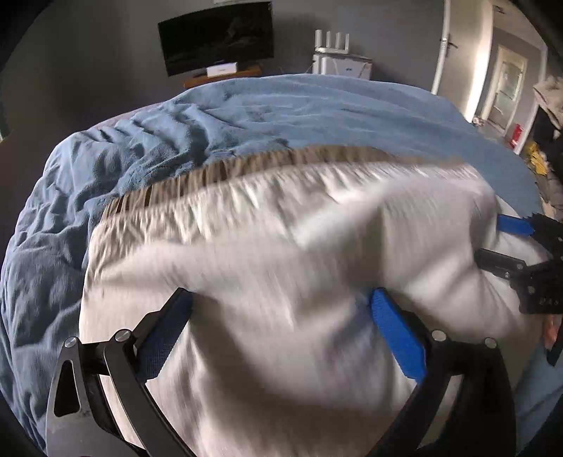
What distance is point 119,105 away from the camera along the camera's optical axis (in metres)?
1.078

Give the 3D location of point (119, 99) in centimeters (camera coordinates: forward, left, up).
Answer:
(103.9, 119.9, 95.7)

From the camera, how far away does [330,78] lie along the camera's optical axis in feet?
1.546

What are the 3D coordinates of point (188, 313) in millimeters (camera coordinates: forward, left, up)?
(105, 51, -47)

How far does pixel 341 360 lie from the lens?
9.2 centimetres

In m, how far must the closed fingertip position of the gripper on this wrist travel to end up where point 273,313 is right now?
0.026

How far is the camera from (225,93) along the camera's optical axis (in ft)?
1.520

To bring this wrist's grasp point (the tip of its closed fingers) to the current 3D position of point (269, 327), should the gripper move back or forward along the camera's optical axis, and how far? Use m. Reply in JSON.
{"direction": "back", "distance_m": 0.027}

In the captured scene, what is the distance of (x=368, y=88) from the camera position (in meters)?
0.465

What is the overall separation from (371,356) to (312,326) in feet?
0.124

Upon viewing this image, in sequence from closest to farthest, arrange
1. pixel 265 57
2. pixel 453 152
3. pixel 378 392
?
pixel 378 392 < pixel 453 152 < pixel 265 57

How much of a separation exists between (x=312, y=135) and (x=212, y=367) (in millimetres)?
386

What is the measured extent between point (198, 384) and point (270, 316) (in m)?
0.056

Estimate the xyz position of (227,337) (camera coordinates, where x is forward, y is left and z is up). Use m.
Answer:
(0.103, 0.028, -0.058)

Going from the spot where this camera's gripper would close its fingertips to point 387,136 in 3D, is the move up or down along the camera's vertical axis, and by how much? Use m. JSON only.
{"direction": "up", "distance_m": 0.227}

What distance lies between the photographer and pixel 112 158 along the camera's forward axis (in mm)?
326

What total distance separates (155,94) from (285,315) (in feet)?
5.507

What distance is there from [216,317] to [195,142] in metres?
0.347

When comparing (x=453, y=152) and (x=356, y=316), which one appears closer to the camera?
(x=356, y=316)

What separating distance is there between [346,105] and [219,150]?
301 millimetres

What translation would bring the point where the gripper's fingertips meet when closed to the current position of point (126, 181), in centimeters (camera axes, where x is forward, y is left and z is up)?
(16.9, 26.8, 11.8)

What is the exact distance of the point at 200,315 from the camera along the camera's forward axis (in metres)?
0.109

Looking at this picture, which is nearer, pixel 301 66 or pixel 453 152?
pixel 453 152

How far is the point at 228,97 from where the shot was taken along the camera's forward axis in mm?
467

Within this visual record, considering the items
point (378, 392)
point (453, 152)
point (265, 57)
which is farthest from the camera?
point (265, 57)

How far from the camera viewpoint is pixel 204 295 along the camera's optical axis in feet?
0.381
